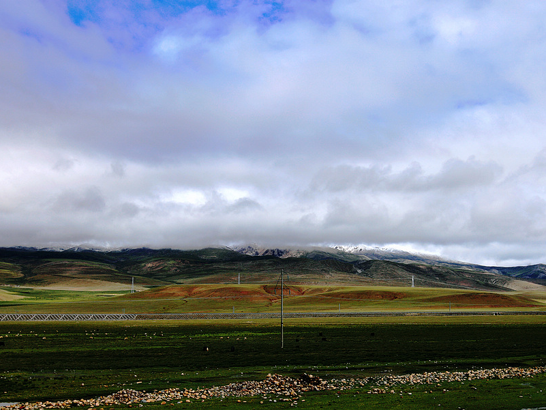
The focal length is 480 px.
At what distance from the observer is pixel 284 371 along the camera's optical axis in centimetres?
3096

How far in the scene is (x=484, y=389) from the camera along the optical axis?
904 inches

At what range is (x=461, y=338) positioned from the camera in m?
53.5

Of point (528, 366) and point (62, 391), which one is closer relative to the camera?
point (62, 391)

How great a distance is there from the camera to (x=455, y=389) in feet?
75.8

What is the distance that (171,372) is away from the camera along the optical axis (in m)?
31.1

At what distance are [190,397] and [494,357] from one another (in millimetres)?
24869

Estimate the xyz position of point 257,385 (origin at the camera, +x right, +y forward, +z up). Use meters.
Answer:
(-0.82, 25.25, -9.59)

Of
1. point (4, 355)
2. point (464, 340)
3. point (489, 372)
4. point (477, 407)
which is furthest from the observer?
point (464, 340)

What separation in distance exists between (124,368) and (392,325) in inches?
2074

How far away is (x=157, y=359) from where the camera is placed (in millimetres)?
38024

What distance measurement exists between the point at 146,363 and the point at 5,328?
58580 mm

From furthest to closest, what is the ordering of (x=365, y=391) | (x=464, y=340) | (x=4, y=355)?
(x=464, y=340), (x=4, y=355), (x=365, y=391)

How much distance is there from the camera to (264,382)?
2606 cm

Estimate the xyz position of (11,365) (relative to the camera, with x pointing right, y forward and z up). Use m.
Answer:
(-18.76, 34.95, -11.58)

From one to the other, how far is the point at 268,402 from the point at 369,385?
21.3 ft

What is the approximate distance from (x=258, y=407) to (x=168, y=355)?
23247mm

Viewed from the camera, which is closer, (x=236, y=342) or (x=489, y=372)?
(x=489, y=372)

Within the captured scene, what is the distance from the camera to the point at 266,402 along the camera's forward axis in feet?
70.0

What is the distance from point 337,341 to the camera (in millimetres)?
51681

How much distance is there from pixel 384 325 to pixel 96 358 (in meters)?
51.4

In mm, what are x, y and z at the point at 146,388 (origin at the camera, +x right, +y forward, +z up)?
(-6611, 25163, -9607)

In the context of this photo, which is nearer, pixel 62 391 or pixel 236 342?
pixel 62 391
